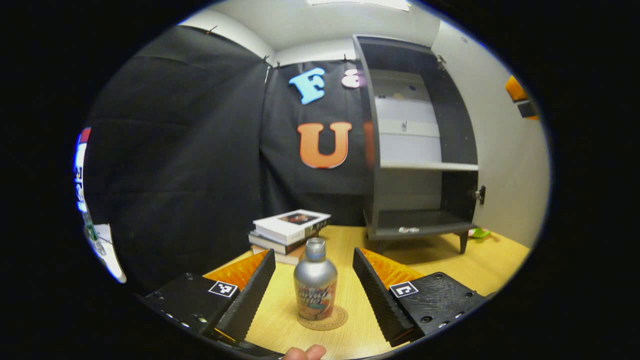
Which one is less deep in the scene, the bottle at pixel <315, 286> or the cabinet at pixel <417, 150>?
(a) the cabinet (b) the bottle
b
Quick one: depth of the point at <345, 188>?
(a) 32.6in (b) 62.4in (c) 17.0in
a
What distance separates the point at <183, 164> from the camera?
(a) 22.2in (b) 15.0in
a
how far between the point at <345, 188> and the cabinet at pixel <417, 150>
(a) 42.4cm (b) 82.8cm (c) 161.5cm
a
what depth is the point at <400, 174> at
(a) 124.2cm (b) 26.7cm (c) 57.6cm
c
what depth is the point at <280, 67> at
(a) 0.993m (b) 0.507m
a
